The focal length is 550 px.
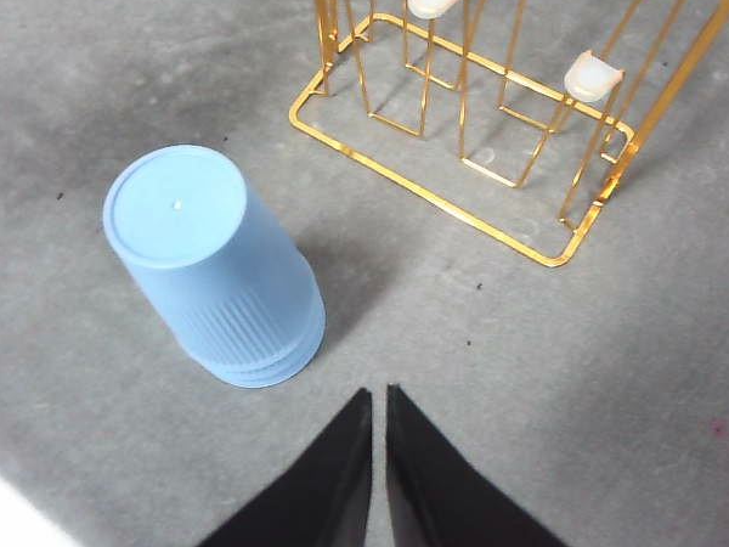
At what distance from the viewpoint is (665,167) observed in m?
0.385

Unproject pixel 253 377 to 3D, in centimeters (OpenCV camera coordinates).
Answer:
(-6.3, 5.9, 31.3)

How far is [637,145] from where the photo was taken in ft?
1.045

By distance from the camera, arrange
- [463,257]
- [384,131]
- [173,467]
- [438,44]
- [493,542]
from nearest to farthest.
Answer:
[493,542], [173,467], [463,257], [384,131], [438,44]

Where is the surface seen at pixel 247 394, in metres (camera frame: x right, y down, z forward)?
(-0.072, 0.074, 0.337)

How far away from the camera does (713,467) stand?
306mm

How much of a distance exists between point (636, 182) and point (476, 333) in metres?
0.161

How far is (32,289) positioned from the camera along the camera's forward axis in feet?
1.217

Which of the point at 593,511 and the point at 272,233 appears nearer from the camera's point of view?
the point at 272,233

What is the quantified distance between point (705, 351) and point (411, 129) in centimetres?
24.5

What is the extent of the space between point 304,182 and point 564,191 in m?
0.184

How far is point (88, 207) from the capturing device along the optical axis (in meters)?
0.395

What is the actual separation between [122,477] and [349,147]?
261 mm

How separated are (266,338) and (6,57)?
369 mm

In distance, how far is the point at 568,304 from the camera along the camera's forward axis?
0.348 meters

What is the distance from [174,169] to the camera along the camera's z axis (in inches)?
8.92

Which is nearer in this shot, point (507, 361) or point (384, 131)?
point (507, 361)

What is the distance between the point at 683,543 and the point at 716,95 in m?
0.316

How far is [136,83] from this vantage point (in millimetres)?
439

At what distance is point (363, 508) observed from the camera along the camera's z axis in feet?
0.350

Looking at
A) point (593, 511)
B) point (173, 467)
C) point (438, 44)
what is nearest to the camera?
point (593, 511)

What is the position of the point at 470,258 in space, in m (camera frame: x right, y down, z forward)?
(0.071, -0.010, 0.365)

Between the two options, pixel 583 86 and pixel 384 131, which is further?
pixel 384 131
